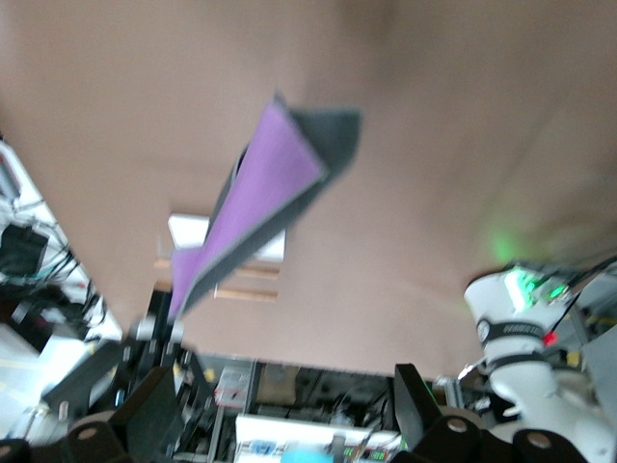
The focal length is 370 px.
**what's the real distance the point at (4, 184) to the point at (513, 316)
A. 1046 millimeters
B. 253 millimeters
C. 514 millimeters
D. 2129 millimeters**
A

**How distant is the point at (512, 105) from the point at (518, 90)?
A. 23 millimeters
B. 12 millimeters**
A

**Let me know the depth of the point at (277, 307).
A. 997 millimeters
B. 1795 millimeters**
A

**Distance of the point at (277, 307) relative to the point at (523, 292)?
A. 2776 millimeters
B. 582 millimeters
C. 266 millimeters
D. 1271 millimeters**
B

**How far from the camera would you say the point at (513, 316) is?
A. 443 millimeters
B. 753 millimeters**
B

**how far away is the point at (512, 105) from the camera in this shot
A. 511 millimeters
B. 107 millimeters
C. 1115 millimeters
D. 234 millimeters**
A

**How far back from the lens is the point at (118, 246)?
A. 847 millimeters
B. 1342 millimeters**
A

